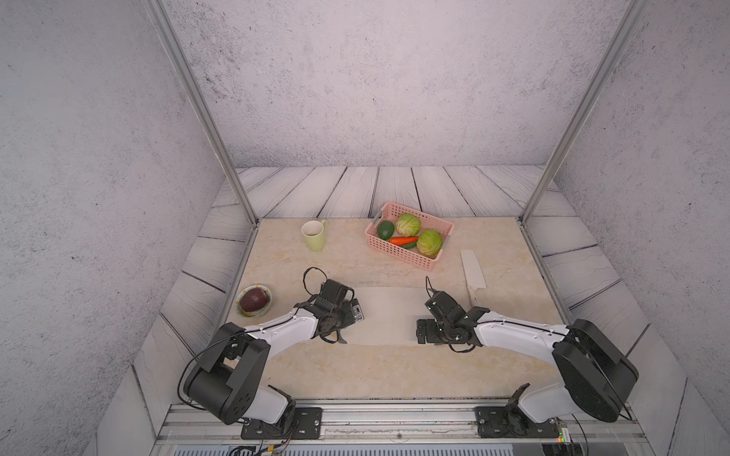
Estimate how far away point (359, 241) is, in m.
1.157
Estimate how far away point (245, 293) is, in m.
0.926
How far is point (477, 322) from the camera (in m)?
0.623
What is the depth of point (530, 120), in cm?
94.8
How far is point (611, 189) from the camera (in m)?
0.822
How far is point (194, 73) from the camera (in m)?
0.836
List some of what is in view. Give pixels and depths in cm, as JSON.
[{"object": "orange carrot", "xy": [397, 241], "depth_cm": 111.6}, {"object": "pink plastic basket", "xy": [389, 211], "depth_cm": 121.6}, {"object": "dark red onion", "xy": [245, 300], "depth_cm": 91.8}, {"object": "dark green avocado", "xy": [385, 230], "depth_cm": 114.9}]
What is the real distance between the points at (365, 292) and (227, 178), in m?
0.665
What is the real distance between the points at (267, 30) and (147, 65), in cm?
30.6
